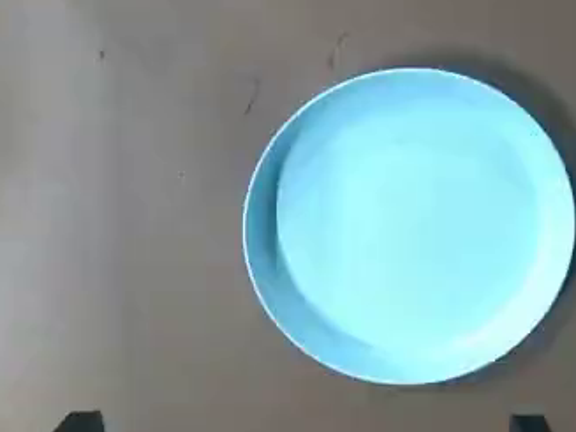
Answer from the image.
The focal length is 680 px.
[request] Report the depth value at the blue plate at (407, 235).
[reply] 399 mm
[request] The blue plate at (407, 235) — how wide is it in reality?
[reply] 188 mm
